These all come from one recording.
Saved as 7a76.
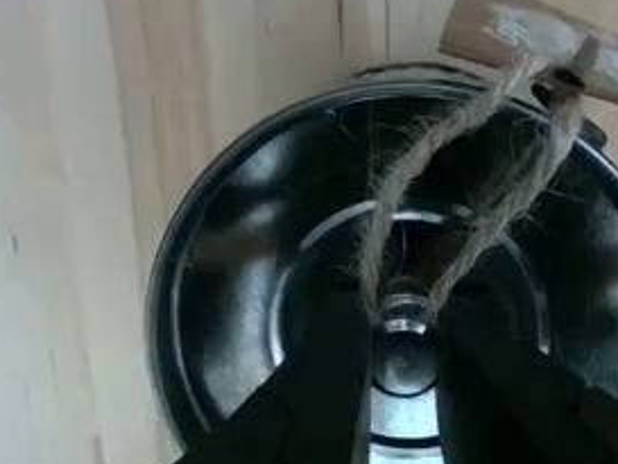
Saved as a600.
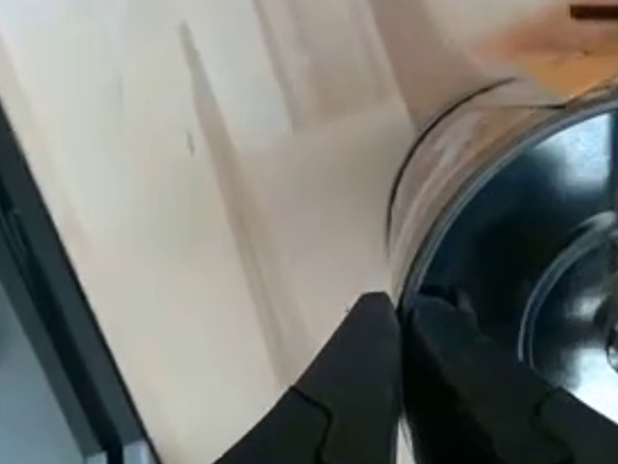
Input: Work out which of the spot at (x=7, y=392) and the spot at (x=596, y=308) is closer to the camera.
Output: The spot at (x=596, y=308)
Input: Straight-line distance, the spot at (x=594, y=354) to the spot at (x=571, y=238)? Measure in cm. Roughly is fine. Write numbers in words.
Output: Two centimetres
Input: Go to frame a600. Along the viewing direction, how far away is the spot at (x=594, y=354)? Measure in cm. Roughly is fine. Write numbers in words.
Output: Twelve centimetres
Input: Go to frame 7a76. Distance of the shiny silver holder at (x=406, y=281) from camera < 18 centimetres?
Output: Yes
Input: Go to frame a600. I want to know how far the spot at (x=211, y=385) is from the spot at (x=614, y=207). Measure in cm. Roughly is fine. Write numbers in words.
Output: Fifteen centimetres
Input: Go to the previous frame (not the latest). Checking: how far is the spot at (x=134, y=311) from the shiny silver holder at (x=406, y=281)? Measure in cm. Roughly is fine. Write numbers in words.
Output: Twelve centimetres
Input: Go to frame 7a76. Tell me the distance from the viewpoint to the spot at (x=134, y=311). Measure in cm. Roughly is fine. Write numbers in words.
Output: Twenty-two centimetres
